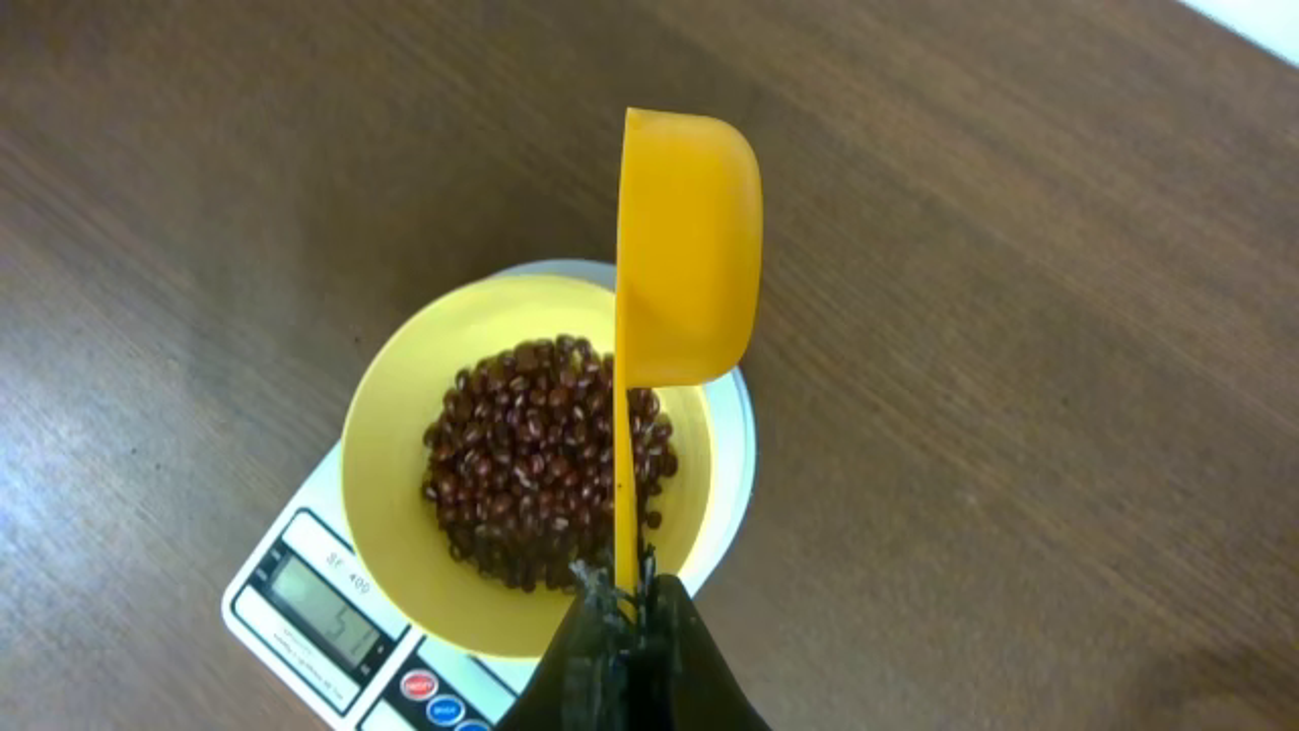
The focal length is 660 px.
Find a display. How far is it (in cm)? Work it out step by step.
Position in the image: (305, 591)
Edges: (280, 568), (365, 652)
Span in the image = √((365 - 280)² + (652 - 568)²) = 120 px
Physical span ≈ 5.0 cm
Distance = focal length × physical span / span in the image = 660 × 5.0 / 120 = 27.5 cm
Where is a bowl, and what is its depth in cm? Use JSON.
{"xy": [494, 620], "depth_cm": 21.5}
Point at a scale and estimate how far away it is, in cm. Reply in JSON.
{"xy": [380, 679], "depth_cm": 26.1}
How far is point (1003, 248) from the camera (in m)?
0.29
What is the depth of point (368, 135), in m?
0.32
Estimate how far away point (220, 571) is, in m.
0.29
